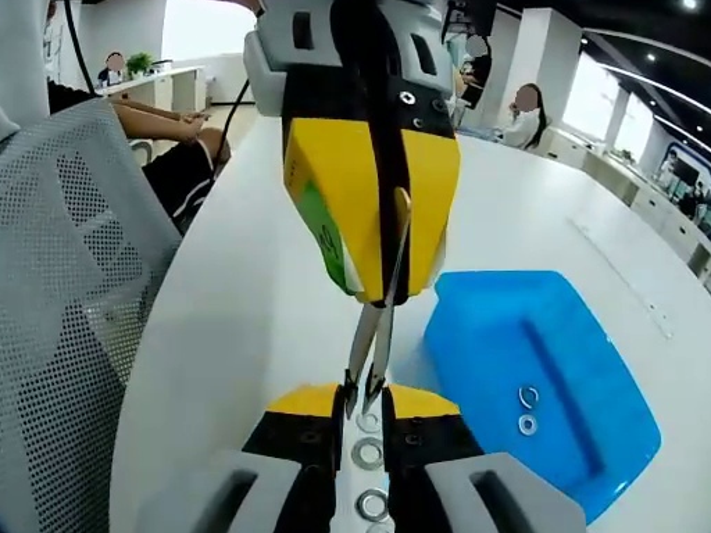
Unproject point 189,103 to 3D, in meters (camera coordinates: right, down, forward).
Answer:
(-2.235, -2.129, 3.002)

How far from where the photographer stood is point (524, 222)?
0.375 m

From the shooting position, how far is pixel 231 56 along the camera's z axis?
10.354 feet

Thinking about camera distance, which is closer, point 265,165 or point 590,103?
point 265,165

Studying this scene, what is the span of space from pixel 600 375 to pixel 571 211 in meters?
0.452

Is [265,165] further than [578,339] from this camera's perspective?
Yes

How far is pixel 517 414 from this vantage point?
0.154 meters

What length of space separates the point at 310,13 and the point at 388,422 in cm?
14.2

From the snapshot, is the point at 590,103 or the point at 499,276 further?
the point at 590,103

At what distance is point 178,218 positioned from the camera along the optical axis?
2.229ft

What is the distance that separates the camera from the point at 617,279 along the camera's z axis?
0.302 meters

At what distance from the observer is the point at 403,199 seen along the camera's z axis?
7.3cm

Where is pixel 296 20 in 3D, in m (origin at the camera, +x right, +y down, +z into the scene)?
(-0.022, -0.085, 0.074)

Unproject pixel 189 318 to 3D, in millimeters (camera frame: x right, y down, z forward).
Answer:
(-115, 37, 179)

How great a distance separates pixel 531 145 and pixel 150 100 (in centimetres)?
355.0

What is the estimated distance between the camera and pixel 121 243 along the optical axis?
0.188 meters

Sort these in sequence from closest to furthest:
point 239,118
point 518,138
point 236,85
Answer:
point 518,138
point 239,118
point 236,85

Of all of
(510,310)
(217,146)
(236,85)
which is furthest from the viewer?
(236,85)

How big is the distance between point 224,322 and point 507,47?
5.054 m

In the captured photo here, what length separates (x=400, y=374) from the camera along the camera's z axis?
175 millimetres

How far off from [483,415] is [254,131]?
1.896ft

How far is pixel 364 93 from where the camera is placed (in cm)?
7.5

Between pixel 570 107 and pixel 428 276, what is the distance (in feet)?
17.383
